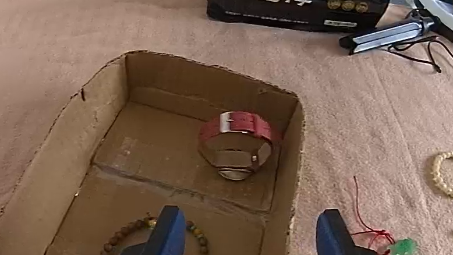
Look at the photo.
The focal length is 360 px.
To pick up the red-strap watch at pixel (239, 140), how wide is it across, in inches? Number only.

2.2

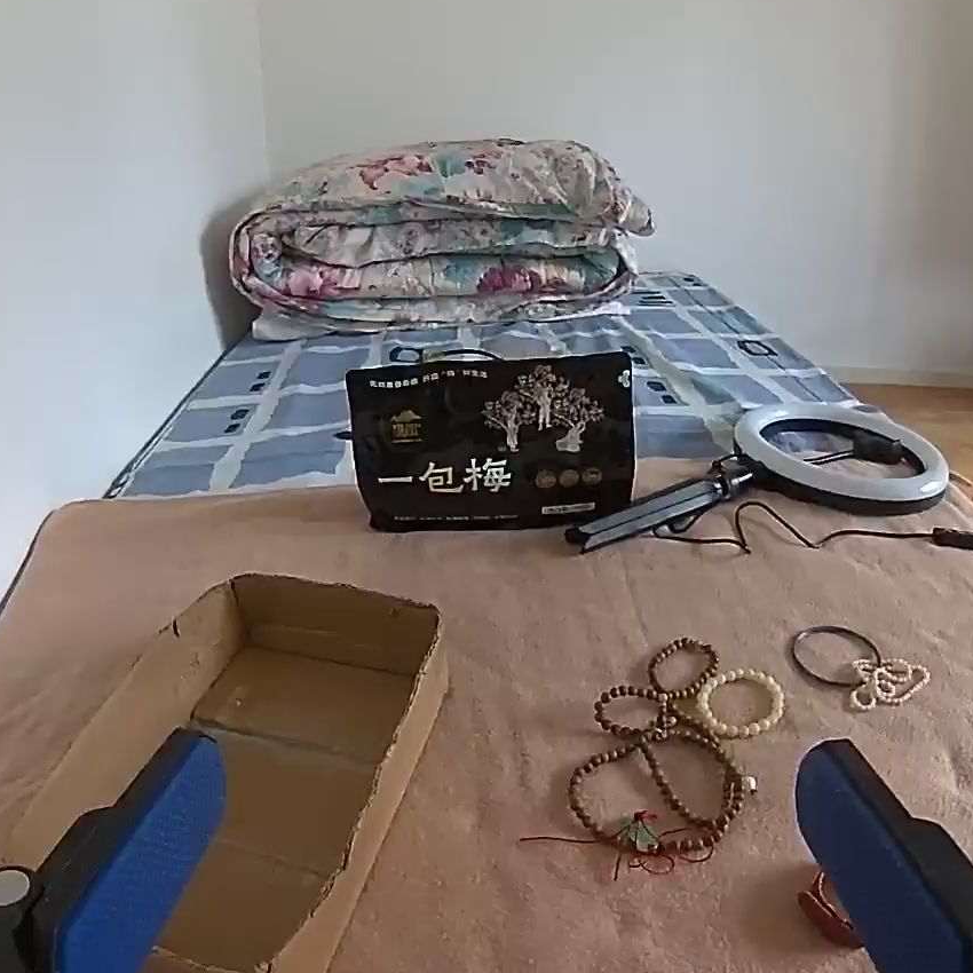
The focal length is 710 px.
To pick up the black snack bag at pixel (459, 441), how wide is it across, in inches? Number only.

5.7

